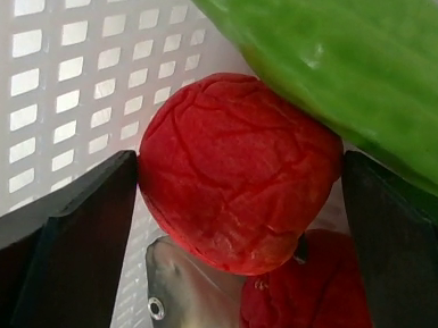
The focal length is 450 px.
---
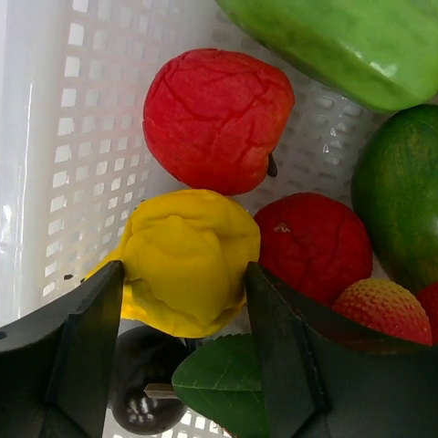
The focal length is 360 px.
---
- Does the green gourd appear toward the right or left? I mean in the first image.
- right
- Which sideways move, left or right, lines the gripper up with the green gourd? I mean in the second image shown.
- right
